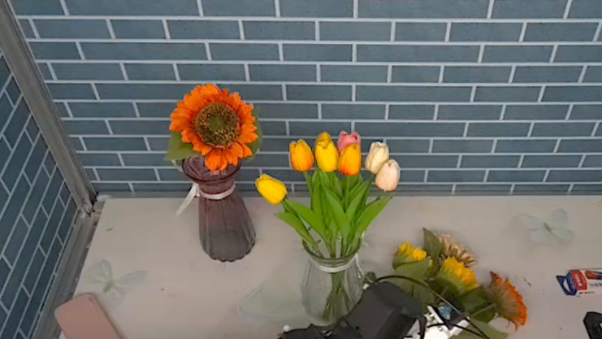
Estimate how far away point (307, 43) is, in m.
1.007
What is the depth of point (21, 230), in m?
1.038
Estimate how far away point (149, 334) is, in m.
1.012
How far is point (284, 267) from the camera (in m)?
1.118
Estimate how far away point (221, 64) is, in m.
1.035
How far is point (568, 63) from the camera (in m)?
1.037
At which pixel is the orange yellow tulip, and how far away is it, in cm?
(326, 151), 86.2 cm
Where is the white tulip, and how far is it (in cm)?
(376, 155), 86.5 cm
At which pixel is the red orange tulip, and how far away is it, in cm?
(348, 157), 84.4 cm
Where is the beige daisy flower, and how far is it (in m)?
(449, 247), 1.067 m
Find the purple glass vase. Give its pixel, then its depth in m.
(226, 232), 1.080 m
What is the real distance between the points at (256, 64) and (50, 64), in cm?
35.6
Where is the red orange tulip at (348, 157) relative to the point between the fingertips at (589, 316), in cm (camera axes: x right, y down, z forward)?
-29.3, -21.1, 11.8
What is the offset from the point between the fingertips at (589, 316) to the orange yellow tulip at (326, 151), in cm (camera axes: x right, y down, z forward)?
-32.3, -22.2, 13.6
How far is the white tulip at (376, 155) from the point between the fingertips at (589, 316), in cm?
36.0
